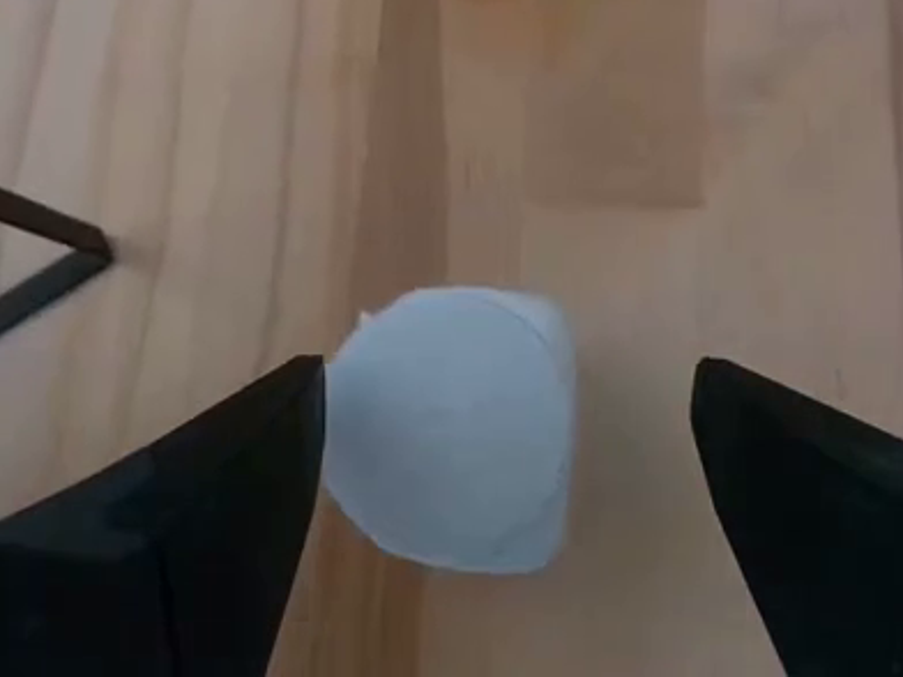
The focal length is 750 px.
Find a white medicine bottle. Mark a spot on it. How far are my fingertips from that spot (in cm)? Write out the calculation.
Where the fingertips would meet: pixel (525, 399), depth ≈ 11.0 cm
White medicine bottle: pixel (452, 429), depth ≈ 10.9 cm
Ahead = object depth − fingertip depth = 10.9 − 11.0 = -0.1 cm
Right of the fingertips ≈ -1.1 cm
Down from the fingertips ≈ 0.4 cm
Distance = √(ahead² + right² + down²) = √((-0.1)² + (-1.1)² + 0.4²) = 1.2 cm
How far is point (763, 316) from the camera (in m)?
0.184
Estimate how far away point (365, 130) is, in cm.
21.5
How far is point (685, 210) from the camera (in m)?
0.193
